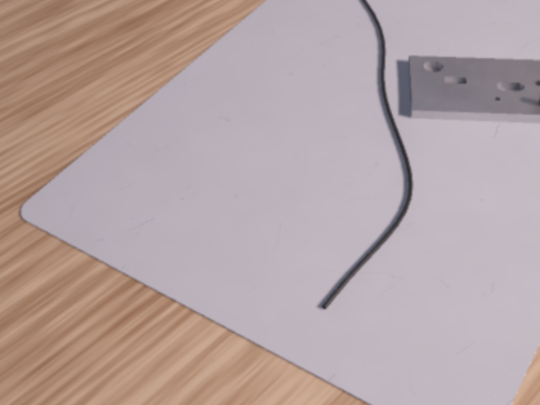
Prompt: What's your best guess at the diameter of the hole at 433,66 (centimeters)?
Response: 1.7 centimetres

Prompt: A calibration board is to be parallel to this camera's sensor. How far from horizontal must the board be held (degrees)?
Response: 44°

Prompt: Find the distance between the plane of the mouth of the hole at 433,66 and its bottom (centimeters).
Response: 0.6 centimetres

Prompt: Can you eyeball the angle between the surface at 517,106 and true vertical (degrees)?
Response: 90°

